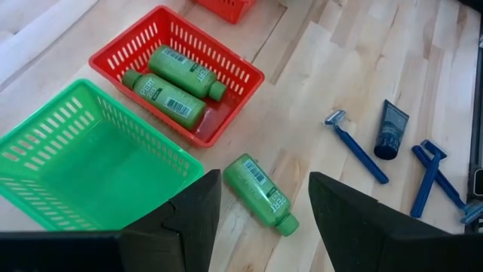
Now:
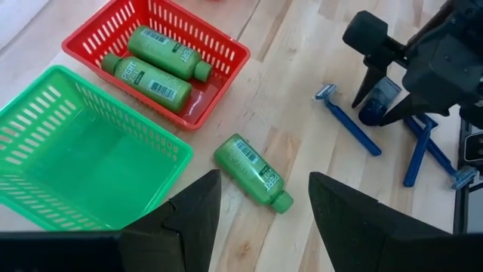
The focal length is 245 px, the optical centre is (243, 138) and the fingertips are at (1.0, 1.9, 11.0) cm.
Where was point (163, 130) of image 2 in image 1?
[175, 145]
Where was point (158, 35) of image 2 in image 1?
[177, 55]
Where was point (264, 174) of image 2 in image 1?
[271, 195]
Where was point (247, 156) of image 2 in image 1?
[255, 177]
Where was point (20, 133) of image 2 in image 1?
[41, 140]
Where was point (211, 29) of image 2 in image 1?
[228, 52]
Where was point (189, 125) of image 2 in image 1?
[201, 142]
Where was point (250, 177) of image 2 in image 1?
[258, 197]
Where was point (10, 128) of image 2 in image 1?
[32, 136]
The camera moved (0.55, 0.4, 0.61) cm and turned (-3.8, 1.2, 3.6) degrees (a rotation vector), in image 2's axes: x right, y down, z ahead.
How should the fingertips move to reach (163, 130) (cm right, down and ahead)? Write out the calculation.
Same point in image 1: (175, 145)
Lens distortion: small
With the camera's turn undone = (175, 145) rotated by (3.8, -1.2, -3.6) degrees = (170, 133)
Disparity in x = 170 − 163 = 7 px, too small to triangulate
Depth ≈ 21.9 cm
Right of the camera = (x − centre x) × depth ÷ focal length = (163 − 243) × 21.9 ÷ 245 = -7.2 cm
Down from the camera = (y − centre y) × depth ÷ focal length = (130 − 138) × 21.9 ÷ 245 = -0.7 cm
From the fingertips = (right, down, depth) − fingertips = (-7.2, -0.7, 21.9) − (1.0, 1.9, 11.0) = (-8.2, -2.6, 10.9) cm
Would closing now pinch that exact spot? no
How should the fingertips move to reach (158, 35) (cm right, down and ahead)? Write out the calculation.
Same point in image 1: (177, 55)
Lens distortion: small
With the camera's turn undone = (177, 55) rotated by (3.8, -1.2, -3.6) degrees = (164, 41)
Disparity in x = 164 − 158 = 6 px, too small to triangulate
Depth ≈ 27.7 cm
Right of the camera = (x − centre x) × depth ÷ focal length = (158 − 243) × 27.7 ÷ 245 = -9.6 cm
Down from the camera = (y − centre y) × depth ÷ focal length = (35 − 138) × 27.7 ÷ 245 = -11.6 cm
From the fingertips = (right, down, depth) − fingertips = (-9.6, -11.6, 27.7) − (1.0, 1.9, 11.0) = (-10.6, -13.5, 16.7) cm
Would closing now pinch that exact spot? no
